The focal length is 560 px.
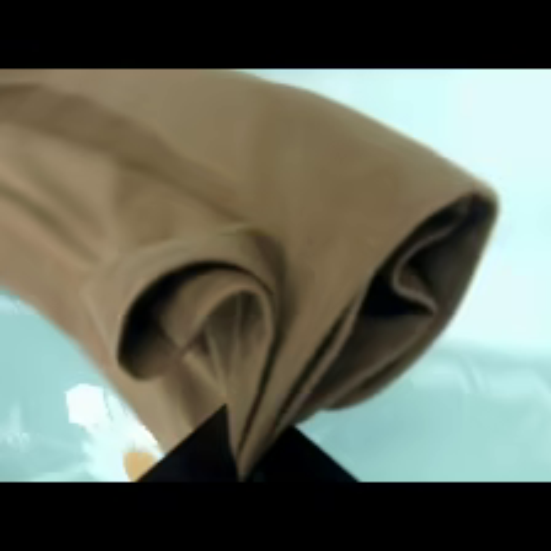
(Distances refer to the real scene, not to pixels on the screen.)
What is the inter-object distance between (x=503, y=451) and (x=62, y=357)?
30.5 cm

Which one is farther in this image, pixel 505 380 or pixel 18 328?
pixel 18 328

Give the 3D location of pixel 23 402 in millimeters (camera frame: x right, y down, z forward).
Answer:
(-182, 81, 475)

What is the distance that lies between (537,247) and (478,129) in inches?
2.22

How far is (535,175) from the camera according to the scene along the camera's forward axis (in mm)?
231

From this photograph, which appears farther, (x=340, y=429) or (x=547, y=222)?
(x=340, y=429)

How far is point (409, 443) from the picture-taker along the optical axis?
0.311 metres

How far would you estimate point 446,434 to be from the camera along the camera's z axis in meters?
0.297

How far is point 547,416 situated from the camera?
0.886ft

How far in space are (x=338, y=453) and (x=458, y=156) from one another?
0.182m

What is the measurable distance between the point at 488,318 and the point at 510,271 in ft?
0.082

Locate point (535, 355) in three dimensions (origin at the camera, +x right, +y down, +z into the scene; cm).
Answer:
(13.6, 2.3, 26.1)

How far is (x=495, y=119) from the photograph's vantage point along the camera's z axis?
229 mm

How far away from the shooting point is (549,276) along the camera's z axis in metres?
0.244

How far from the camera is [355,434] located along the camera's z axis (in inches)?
12.82

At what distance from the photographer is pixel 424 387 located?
0.294 metres

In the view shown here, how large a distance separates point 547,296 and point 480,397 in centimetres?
6.1

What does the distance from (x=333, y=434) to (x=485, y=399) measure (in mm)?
90

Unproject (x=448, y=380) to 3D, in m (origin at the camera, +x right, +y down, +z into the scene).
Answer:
(0.106, 0.037, 0.285)

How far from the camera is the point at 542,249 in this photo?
0.241 m

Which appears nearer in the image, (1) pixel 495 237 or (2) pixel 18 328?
(1) pixel 495 237
